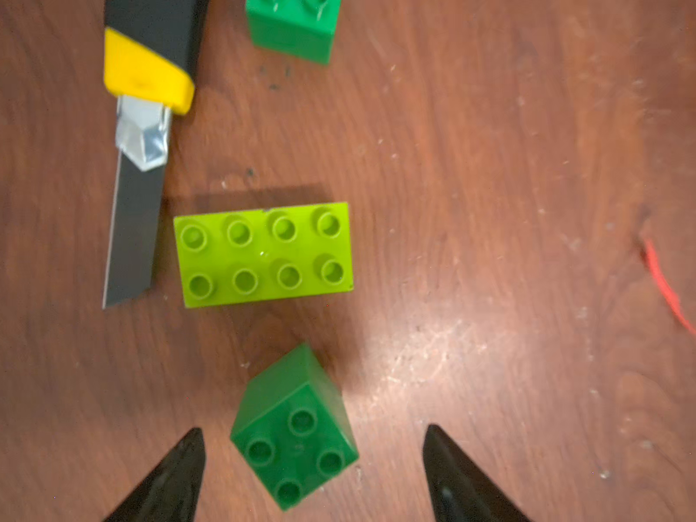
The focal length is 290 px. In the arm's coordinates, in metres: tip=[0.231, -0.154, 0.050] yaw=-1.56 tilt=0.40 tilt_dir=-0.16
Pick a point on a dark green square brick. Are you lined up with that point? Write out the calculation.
Dark green square brick: pixel (294, 447)
Spot straight below the gripper: (317, 434)
Offset right in the image: about -0.007 m
Offset up in the image: about -0.003 m
Image right, in the arm's axes = (cos(yaw), sin(yaw)) = (cos(-1.56), sin(-1.56)) = (0.011, -1.000)
Image up, in the arm's axes = (-sin(yaw), cos(yaw)) = (1.000, 0.011)
Move = offset right * image right + offset up * image up = -0.007 * (0.011, -1.000) + (-0.003) * (1.000, 0.011) = (-0.003, 0.007) m
Goal = tip + move = (0.231, -0.154) + (-0.003, 0.007) = (0.228, -0.147) m
Length of the move = sqrt((-0.003)^2 + 0.007^2) = 0.008 m
Lined up (within 0.02 m)? 0.008 < 0.02, so yes
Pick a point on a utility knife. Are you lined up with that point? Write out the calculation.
Utility knife: pixel (149, 54)
Spot straight below the gripper: (317, 434)
Offset right in the image: about -0.058 m
Offset up in the image: about 0.122 m
Image right, in the arm's axes = (cos(yaw), sin(yaw)) = (cos(-1.56), sin(-1.56)) = (0.011, -1.000)
Image up, in the arm's axes = (-sin(yaw), cos(yaw)) = (1.000, 0.011)
Move = offset right * image right + offset up * image up = -0.058 * (0.011, -1.000) + 0.122 * (1.000, 0.011) = (0.121, 0.059) m
Goal = tip + move = (0.231, -0.154) + (0.121, 0.059) = (0.352, -0.095) m
Length of the move = sqrt(0.121^2 + 0.059^2) = 0.135 m
Lined up (within 0.02 m)? 0.135 >= 0.02, so no
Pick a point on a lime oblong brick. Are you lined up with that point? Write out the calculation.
Lime oblong brick: pixel (265, 255)
Spot straight below the gripper: (317, 434)
Offset right in the image: about -0.017 m
Offset up in the image: about 0.054 m
Image right, in the arm's axes = (cos(yaw), sin(yaw)) = (cos(-1.56), sin(-1.56)) = (0.011, -1.000)
Image up, in the arm's axes = (-sin(yaw), cos(yaw)) = (1.000, 0.011)
Move = offset right * image right + offset up * image up = -0.017 * (0.011, -1.000) + 0.054 * (1.000, 0.011) = (0.054, 0.018) m
Goal = tip + move = (0.231, -0.154) + (0.054, 0.018) = (0.285, -0.136) m
Length of the move = sqrt(0.054^2 + 0.018^2) = 0.057 m
Lined up (within 0.02 m)? 0.057 >= 0.02, so no
